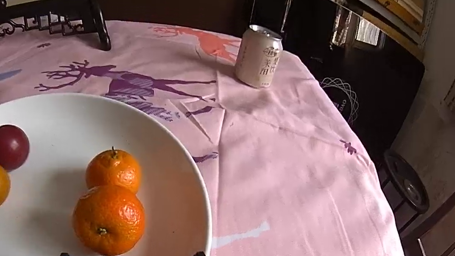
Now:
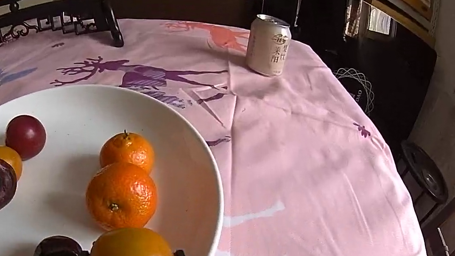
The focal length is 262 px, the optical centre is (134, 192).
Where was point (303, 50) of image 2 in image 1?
[292, 61]
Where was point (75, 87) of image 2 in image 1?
[61, 95]
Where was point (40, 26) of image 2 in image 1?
[27, 25]
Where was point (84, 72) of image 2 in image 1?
[69, 77]
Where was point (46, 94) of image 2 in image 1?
[31, 102]
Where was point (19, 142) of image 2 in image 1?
[2, 153]
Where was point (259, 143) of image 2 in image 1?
[246, 161]
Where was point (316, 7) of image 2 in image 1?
[304, 15]
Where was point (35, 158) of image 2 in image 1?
[19, 171]
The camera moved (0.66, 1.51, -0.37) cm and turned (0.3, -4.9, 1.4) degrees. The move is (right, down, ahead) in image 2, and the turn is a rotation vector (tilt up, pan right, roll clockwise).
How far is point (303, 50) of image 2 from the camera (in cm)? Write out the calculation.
Same point in image 1: (292, 61)
Lens distortion: too large to triangulate
Depth: about 41.5 cm
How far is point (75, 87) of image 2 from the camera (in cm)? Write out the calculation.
Same point in image 1: (61, 95)
Lens distortion: too large to triangulate
Depth: about 24.9 cm
